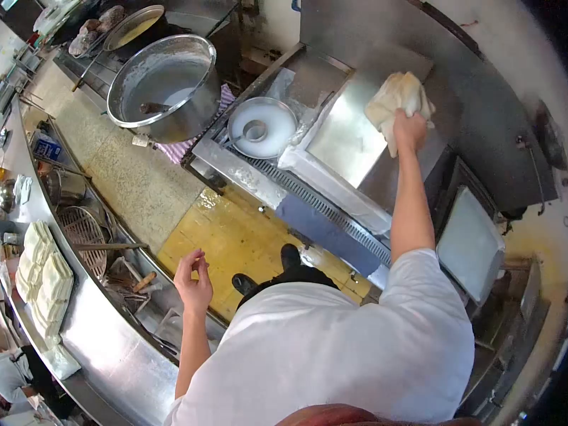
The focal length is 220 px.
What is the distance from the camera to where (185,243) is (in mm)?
1441

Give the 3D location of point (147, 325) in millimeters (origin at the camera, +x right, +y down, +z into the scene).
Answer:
(-911, 784, 1138)

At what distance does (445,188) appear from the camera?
72.5cm

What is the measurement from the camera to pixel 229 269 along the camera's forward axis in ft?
4.687

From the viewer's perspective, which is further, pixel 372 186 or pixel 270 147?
pixel 270 147

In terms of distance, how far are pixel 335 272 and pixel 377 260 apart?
2.668 ft

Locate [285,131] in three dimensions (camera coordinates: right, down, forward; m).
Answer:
(0.010, -0.280, 0.717)

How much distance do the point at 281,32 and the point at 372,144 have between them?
1.027 metres

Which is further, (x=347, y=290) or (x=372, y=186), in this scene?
(x=347, y=290)

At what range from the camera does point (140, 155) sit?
57.61 inches

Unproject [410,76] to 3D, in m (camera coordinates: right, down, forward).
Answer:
(0.345, -0.351, 0.420)

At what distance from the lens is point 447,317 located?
0.173 m

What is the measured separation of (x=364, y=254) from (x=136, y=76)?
3.365 feet

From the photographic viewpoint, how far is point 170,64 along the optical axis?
0.575 metres

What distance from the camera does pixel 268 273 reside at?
4.643ft

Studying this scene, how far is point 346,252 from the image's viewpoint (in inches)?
27.90

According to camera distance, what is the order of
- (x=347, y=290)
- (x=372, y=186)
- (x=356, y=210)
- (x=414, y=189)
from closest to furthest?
(x=414, y=189) < (x=372, y=186) < (x=356, y=210) < (x=347, y=290)

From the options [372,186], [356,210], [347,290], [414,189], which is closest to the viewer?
[414,189]

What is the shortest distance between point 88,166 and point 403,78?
2.383 metres

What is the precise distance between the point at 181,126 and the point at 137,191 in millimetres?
1168

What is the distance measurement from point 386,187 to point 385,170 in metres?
0.054

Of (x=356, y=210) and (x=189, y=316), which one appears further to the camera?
(x=356, y=210)

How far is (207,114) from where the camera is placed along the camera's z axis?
24.69 inches
